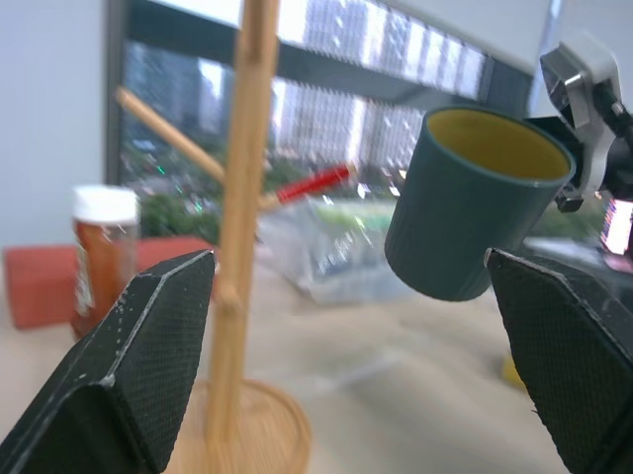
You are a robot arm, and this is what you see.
Point (94, 280) and point (220, 435): which is further from the camera?

point (94, 280)

Straight-line distance, point (341, 256) to point (530, 206) (inches)? Just the number.

13.4

ok so point (503, 254) and point (341, 256), which one is further away from the camera in this shot

point (341, 256)

Which lies at the greater depth: point (190, 329) or point (530, 206)?

point (530, 206)

